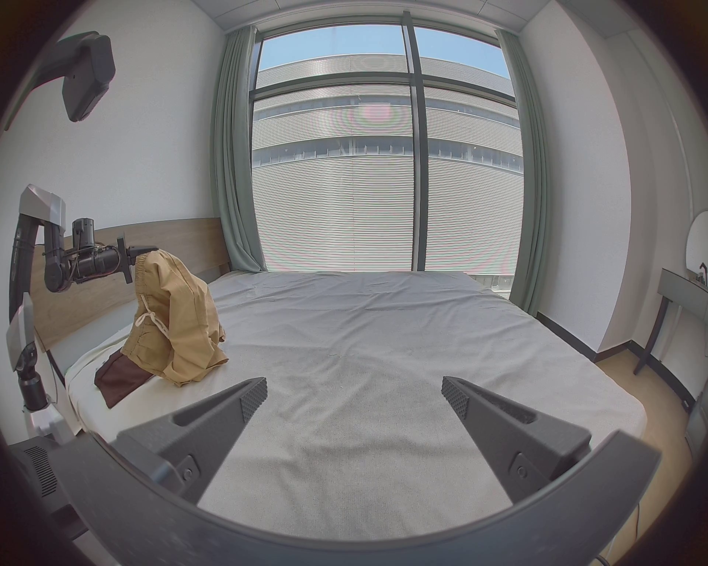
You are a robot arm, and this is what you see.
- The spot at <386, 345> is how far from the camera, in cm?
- Around 56.8 cm.
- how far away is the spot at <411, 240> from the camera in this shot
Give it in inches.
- Around 60.2 in.
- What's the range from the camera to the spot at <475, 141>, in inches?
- Around 44.9 in.
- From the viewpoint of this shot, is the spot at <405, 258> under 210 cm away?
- Yes.
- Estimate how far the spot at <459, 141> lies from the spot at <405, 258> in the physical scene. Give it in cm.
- Around 105.9 cm.
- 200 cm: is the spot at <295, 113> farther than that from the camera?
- No.
